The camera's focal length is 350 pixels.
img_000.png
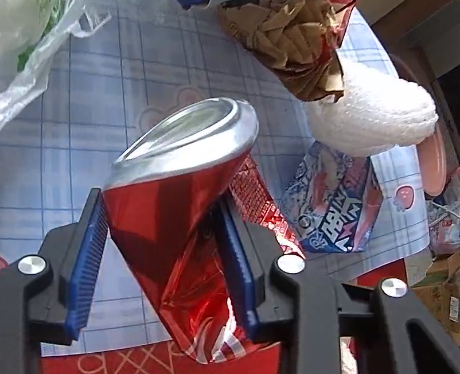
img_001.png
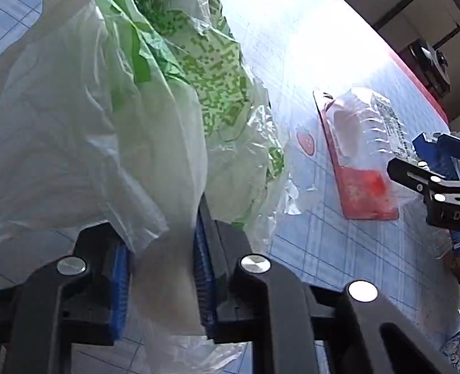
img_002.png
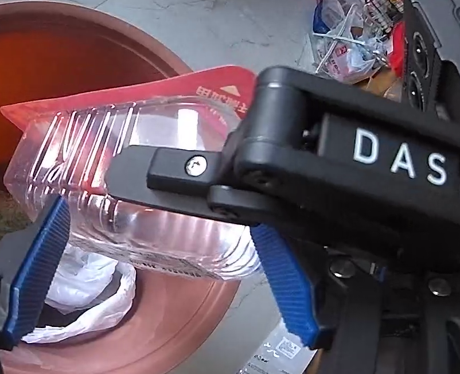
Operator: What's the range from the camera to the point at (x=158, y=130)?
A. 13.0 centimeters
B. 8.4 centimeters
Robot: A
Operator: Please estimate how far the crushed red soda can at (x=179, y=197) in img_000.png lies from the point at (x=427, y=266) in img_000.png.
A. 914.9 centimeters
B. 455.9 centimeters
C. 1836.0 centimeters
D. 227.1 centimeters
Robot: D
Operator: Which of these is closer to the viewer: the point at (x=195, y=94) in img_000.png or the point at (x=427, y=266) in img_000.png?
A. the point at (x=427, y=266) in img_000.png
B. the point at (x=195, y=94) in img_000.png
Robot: B
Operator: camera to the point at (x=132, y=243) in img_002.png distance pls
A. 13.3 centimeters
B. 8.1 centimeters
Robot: A
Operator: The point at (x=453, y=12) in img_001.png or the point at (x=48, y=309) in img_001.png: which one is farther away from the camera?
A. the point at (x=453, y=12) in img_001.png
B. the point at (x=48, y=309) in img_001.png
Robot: A
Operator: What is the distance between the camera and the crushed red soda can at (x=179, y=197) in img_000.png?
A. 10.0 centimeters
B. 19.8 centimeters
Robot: A
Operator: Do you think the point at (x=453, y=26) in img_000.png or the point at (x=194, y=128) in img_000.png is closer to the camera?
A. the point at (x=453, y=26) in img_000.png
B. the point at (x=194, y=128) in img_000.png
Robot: B
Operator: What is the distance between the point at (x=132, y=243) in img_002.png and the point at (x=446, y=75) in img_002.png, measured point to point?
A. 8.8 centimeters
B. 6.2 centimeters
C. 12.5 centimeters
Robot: C
